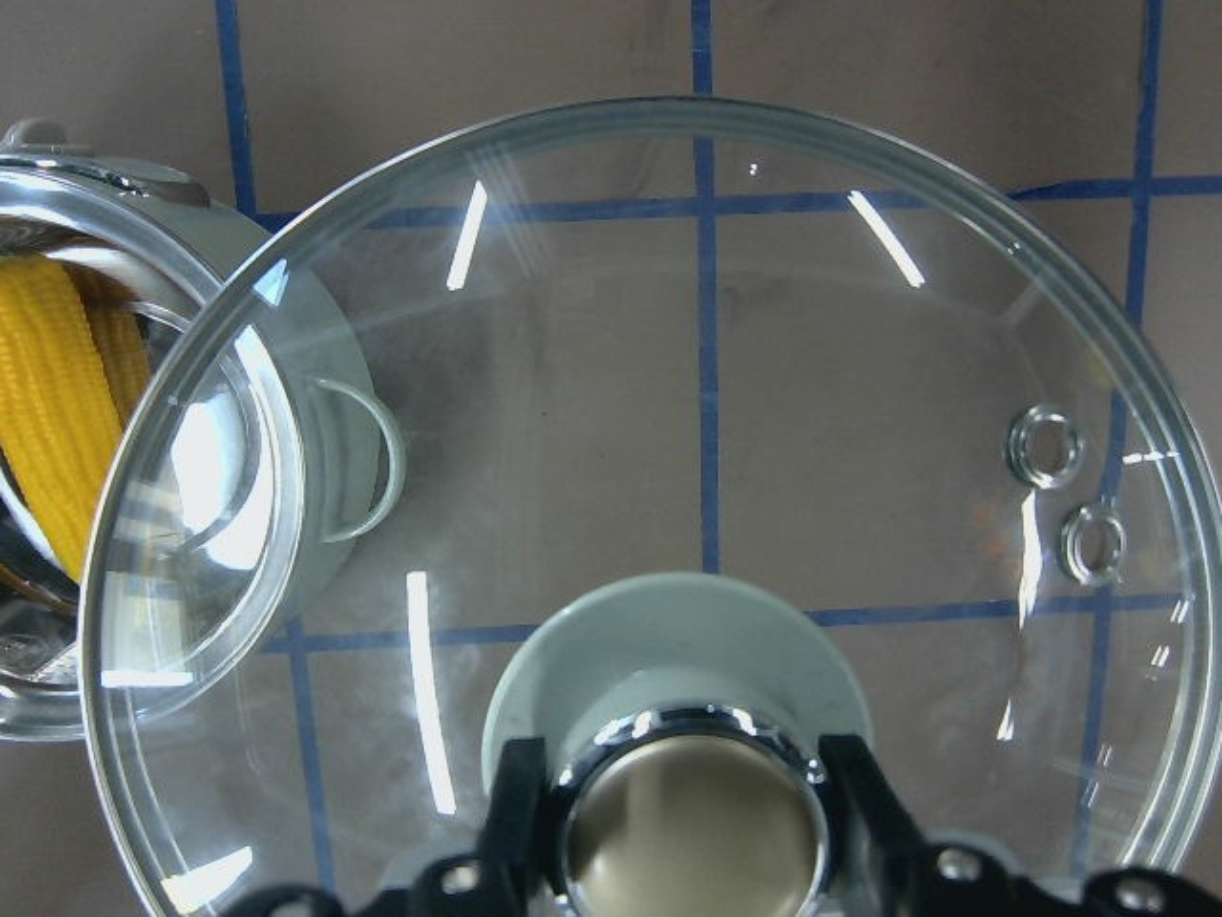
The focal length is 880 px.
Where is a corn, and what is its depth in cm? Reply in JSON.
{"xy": [62, 428], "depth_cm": 39.5}
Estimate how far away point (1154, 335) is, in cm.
49.3
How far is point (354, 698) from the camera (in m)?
0.417
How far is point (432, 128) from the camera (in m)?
0.462
